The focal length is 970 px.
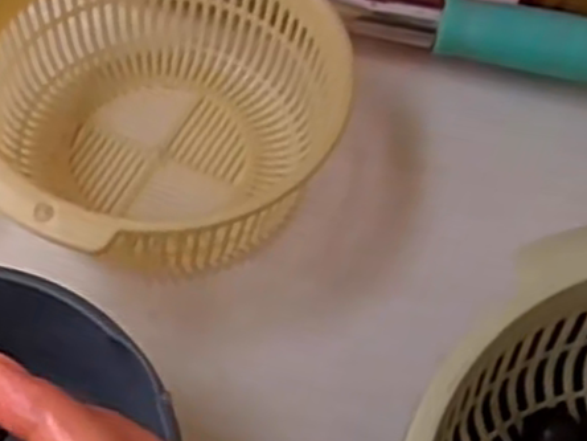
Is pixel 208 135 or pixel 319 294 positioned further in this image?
pixel 208 135

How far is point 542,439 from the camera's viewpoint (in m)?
0.36

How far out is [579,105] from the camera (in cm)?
47.5

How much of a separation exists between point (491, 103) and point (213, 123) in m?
0.13

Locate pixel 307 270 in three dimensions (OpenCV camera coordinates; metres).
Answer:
(0.005, 0.021, 0.410)

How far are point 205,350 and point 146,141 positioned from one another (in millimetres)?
109

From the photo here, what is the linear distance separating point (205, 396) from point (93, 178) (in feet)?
0.38

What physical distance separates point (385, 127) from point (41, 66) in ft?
0.53

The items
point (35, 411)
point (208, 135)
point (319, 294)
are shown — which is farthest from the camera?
point (208, 135)

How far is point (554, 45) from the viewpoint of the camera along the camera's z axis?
458mm

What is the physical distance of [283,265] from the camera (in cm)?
41.1

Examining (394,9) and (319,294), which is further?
(394,9)

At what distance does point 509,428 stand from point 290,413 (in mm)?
82

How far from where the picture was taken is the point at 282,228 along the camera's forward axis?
421 millimetres

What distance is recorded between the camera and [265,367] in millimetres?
383

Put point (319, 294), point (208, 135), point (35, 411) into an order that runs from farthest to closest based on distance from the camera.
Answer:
point (208, 135), point (319, 294), point (35, 411)

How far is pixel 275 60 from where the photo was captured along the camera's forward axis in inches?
17.56

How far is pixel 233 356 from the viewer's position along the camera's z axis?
385 mm

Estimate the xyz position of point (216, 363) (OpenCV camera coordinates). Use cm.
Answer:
(-3.1, 5.7, 38.3)

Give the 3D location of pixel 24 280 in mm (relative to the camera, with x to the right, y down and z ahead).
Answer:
(-92, 20, 323)

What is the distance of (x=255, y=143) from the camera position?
44.4 centimetres
